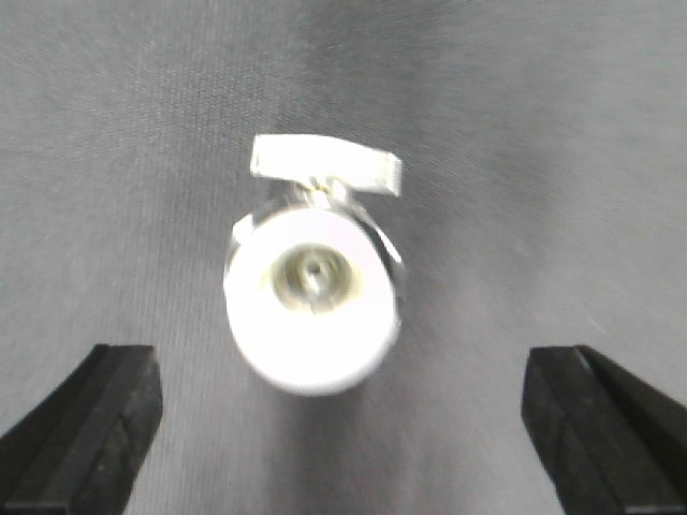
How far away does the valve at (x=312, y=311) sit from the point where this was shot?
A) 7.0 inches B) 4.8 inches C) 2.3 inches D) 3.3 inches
A)
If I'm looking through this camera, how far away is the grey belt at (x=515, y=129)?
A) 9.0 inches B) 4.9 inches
A)
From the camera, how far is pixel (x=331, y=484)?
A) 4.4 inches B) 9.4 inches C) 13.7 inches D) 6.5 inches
B)
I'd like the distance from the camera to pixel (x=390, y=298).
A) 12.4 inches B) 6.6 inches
B)
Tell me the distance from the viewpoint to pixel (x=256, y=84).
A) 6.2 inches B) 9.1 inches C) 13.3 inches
B)
